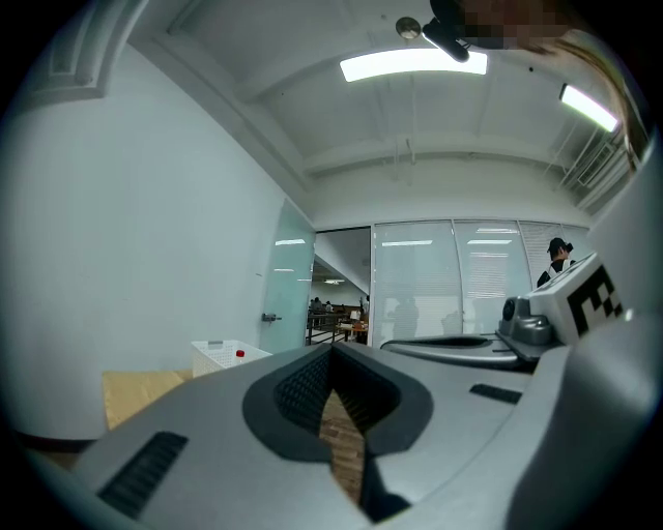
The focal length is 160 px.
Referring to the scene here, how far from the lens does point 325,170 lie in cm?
257.2

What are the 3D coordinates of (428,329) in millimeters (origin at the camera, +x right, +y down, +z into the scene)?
(1158, 756, 1619)

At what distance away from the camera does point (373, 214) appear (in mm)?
2215

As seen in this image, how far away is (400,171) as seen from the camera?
2.223 meters

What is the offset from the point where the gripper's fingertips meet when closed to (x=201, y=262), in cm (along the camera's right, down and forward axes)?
(-94.8, -8.3, 83.6)

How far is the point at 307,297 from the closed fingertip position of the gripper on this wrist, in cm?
218.1

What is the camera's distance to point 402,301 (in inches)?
71.27

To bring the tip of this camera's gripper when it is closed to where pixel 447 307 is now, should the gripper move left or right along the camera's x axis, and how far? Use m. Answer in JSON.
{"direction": "right", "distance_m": 1.378}

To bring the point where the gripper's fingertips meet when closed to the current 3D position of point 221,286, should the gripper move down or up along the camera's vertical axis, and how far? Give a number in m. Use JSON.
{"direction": "down", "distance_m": 0.105}

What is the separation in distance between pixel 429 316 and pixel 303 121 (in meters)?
3.031

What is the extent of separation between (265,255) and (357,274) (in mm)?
3430

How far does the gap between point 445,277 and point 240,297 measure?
2268 millimetres

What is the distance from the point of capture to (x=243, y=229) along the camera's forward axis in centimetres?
130.6

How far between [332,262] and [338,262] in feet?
1.112

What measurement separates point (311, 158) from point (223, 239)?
81.44 inches

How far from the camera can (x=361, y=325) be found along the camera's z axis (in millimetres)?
3324

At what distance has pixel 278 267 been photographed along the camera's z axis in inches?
65.08

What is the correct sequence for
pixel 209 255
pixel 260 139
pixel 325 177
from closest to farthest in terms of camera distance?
pixel 209 255
pixel 260 139
pixel 325 177

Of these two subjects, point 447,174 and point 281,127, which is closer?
point 281,127

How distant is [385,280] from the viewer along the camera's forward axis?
1.943m

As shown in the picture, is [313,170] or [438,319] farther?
[313,170]

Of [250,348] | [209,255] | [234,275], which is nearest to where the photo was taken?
[250,348]

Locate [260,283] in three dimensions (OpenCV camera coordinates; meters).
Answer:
(-0.720, 0.170, 1.511)

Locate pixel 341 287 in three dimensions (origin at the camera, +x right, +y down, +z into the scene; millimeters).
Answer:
(292, 602, 4474)

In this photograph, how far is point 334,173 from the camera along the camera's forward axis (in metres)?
2.647

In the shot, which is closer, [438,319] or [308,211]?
[438,319]

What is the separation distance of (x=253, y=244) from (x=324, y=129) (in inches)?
75.46
